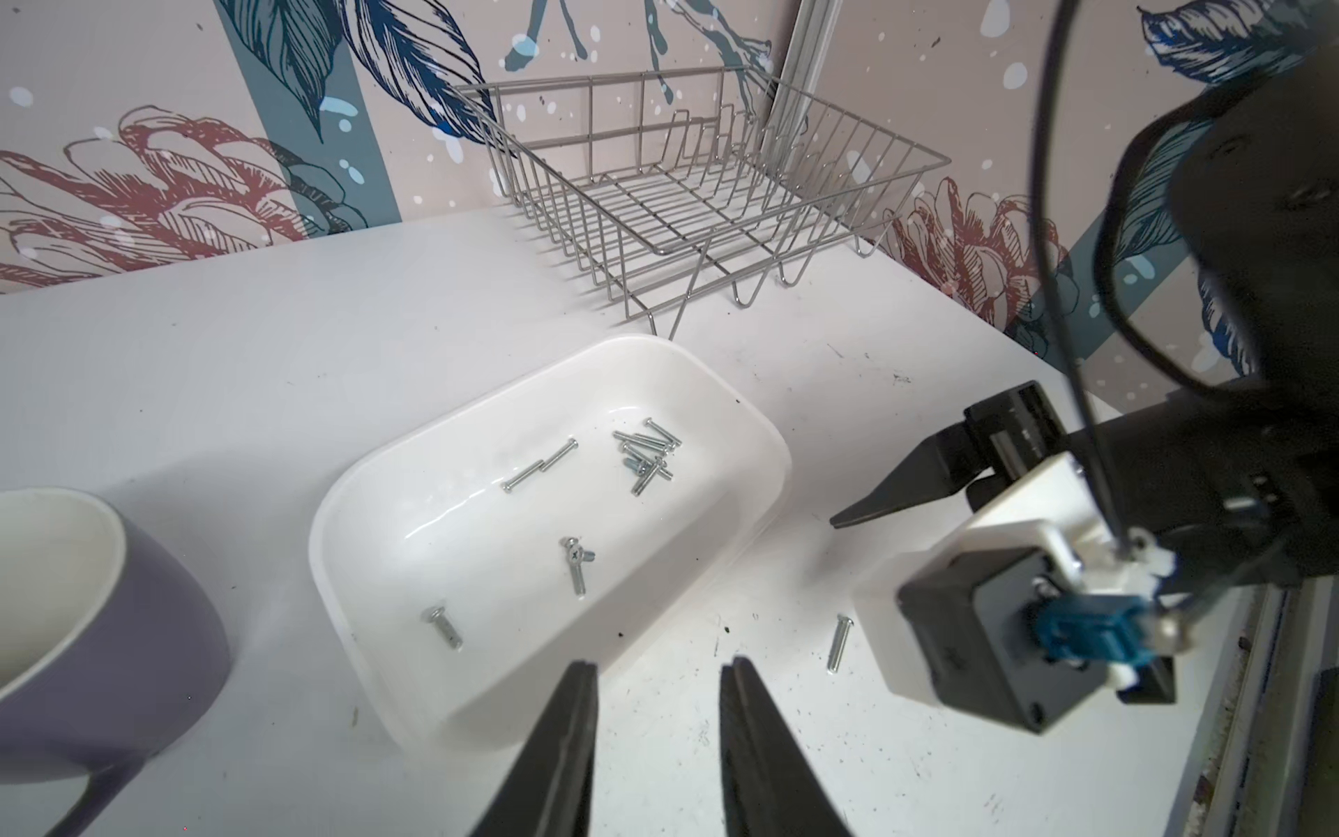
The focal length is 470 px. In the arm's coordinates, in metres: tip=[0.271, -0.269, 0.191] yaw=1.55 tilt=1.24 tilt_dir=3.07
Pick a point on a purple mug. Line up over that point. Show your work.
Purple mug: pixel (114, 646)
Where the gripper would land: (603, 798)
Gap right in the picture ≈ -0.177 m
Gap up in the picture ≈ 0.027 m
Picture right, in the arm's axes = (cos(yaw), sin(yaw)) = (cos(1.55), sin(1.55)) = (0.021, 1.000)
Picture up, in the arm's axes = (-sin(yaw), cos(yaw)) = (-1.000, 0.021)
Move = gap right × picture right + gap up × picture up = -0.177 × (0.021, 1.000) + 0.027 × (-1.000, 0.021) = (-0.031, -0.176) m
Target = tip + move = (0.271, -0.269) + (-0.031, -0.176) = (0.240, -0.445) m
Length of the move = √((-0.031)² + (-0.176)²) = 0.179 m
Lined up before moving (within 0.02 m)? 0.179 ≥ 0.02, so no
